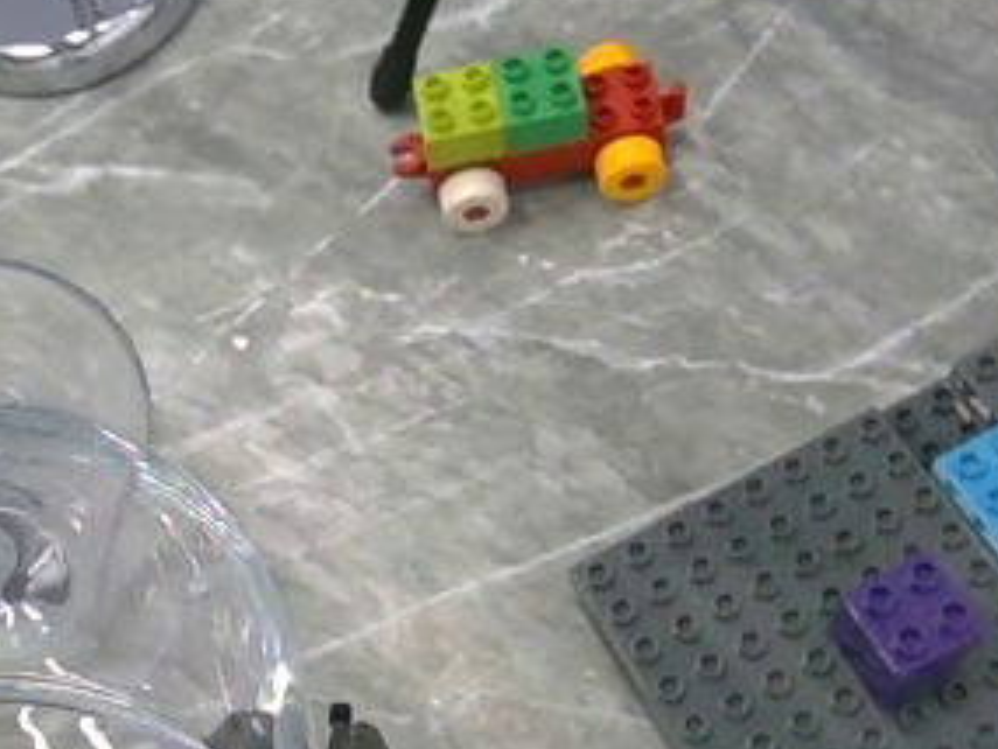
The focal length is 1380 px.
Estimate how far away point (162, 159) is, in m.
0.61
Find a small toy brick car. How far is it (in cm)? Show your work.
Pixel: (544, 117)
Endpoints: (393, 162), (683, 108)
Span in pixels = √((683 - 393)² + (162 - 108)²) = 295 px
Actual span ≈ 11.9 cm
Distance = focal length × actual span / span in pixels = 1380 × 11.9 / 295 = 55.7 cm
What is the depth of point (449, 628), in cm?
51.6
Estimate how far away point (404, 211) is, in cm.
58.3
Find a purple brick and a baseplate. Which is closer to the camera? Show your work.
Purple brick: pixel (908, 624), depth ≈ 42.8 cm
Baseplate: pixel (716, 600), depth ≈ 48.0 cm
Compare the depths: 42.8 < 48.0
Answer: purple brick
